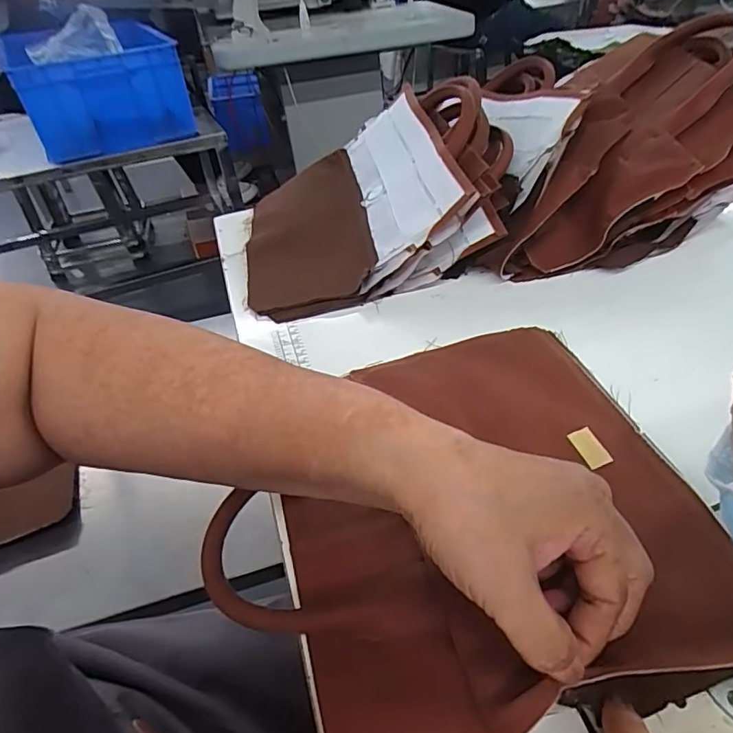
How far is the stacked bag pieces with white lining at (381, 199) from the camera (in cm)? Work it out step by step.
Edge pixels: (247, 305), (509, 136)
Physical size: about 30.4 cm
Apparent size = sqrt((509 - 247)^2 + (305 - 136)^2) = 312 px
Focal length: about 540 px
Depth = focal length * physical size / apparent size = 540 * 30.4 / 312 = 52.6 cm
